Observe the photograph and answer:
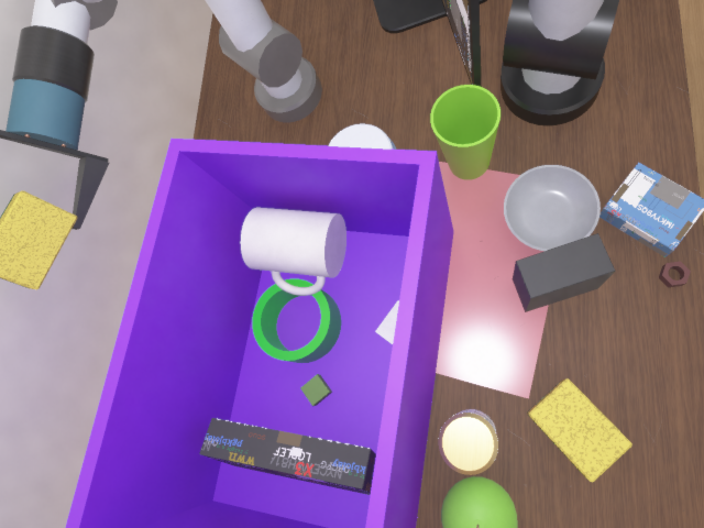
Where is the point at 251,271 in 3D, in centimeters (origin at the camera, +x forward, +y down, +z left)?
(65.6, 0.9, 12.9)

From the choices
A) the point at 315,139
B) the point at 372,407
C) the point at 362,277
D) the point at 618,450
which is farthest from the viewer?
the point at 315,139

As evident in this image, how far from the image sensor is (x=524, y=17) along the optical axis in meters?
0.518

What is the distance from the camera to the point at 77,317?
689mm

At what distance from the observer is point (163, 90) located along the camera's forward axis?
0.862 metres

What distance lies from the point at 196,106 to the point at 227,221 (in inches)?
18.27

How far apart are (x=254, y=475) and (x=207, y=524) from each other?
90mm

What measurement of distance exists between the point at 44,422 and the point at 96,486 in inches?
10.18

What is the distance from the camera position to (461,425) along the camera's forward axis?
447 mm

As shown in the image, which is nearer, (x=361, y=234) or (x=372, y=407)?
(x=372, y=407)

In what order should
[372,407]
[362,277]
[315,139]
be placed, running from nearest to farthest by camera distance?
[372,407] < [362,277] < [315,139]

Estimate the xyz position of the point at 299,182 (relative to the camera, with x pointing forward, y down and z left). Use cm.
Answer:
(52.0, -8.4, 5.3)

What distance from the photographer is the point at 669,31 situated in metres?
0.624

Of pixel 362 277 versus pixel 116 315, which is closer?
pixel 362 277

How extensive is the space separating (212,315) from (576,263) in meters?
0.398

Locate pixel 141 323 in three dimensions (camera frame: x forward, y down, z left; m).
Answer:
(0.470, 0.054, 0.190)

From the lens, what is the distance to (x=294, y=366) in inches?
25.13

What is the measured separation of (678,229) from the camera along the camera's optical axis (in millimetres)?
535

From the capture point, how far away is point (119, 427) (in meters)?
0.456

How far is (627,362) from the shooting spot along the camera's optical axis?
543 millimetres

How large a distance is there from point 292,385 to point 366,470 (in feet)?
0.557

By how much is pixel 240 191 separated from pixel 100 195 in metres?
0.266
